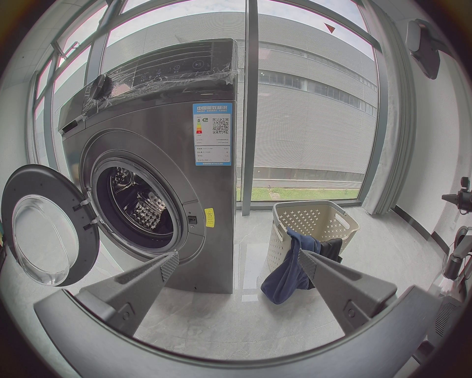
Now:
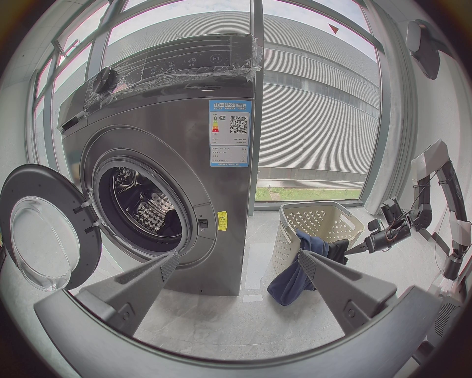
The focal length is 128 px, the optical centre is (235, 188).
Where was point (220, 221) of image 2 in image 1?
[207, 218]
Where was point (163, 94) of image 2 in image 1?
[152, 99]
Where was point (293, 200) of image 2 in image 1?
[290, 200]
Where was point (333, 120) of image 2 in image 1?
[330, 119]
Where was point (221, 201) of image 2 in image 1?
[207, 199]
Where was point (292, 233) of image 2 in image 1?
[284, 231]
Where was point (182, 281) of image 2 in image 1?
[176, 278]
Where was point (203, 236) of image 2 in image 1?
[193, 232]
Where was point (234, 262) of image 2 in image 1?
[225, 259]
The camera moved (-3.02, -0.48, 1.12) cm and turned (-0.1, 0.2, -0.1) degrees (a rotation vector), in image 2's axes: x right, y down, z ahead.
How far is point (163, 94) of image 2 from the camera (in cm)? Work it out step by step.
Same point in image 1: (152, 99)
Lens distortion: too large to triangulate
Estimated depth ≈ 16.0 cm
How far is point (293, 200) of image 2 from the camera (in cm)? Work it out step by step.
Same point in image 1: (290, 200)
Lens distortion: small
Corrected for the turn = (290, 200) rotated by (0.1, -0.2, 0.1) degrees = (289, 200)
Disparity in x = 289 - 293 = -4 px, too small to triangulate
Estimated depth ≈ 118.7 cm
